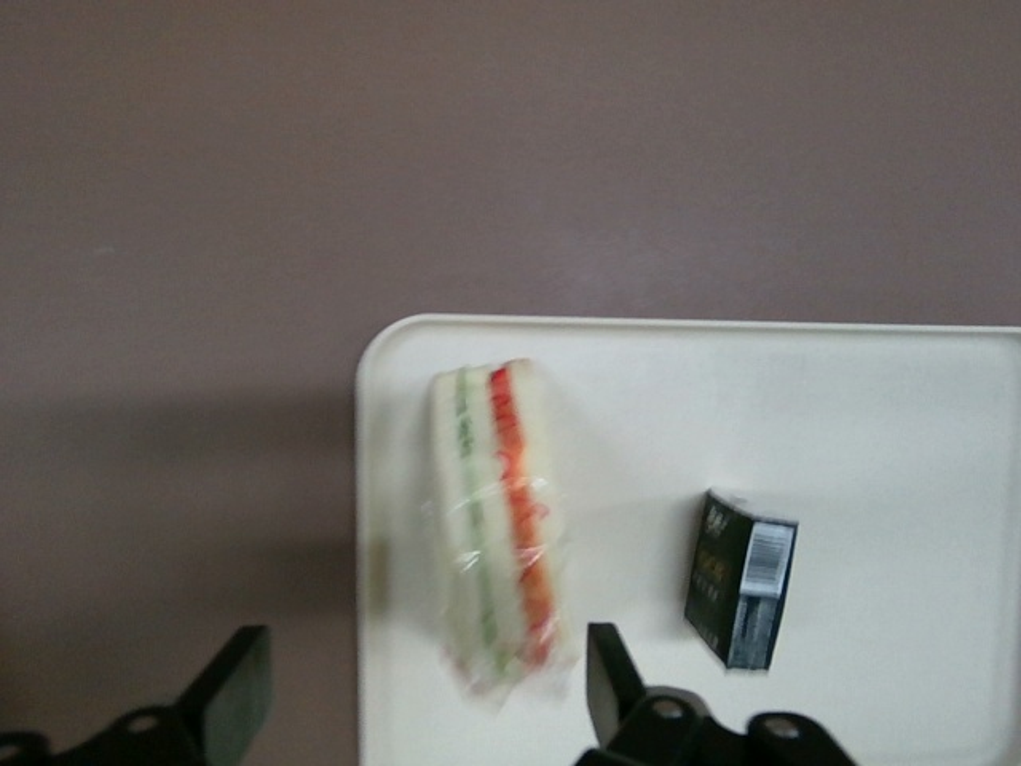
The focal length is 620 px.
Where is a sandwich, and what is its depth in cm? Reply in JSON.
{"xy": [498, 527], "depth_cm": 23.8}
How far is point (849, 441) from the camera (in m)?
0.336
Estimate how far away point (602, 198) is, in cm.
31.5
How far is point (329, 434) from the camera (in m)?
0.309
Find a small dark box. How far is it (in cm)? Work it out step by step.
Pixel: (739, 578)
Opposite edges: (723, 664), (750, 513)
Size in the image = sqrt((750 - 723)^2 + (664 - 513)^2) = 153 px
Actual size ≈ 7.3 cm
Distance = focal length * actual size / size in the image = 620 * 7.3 / 153 = 29.6 cm
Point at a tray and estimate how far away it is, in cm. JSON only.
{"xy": [892, 415], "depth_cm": 33.8}
